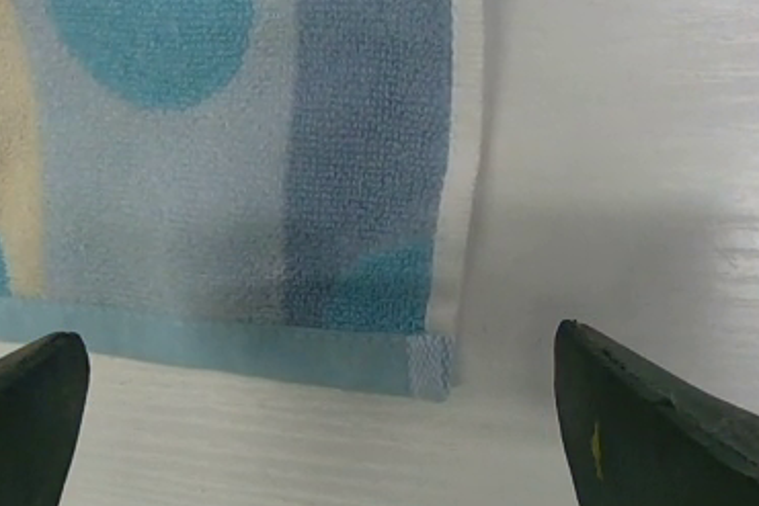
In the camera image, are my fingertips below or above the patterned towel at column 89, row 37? below
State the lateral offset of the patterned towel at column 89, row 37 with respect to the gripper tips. left 5.0 cm
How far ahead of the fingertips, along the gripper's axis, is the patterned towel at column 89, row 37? 6.4 cm
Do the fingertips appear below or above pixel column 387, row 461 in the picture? above
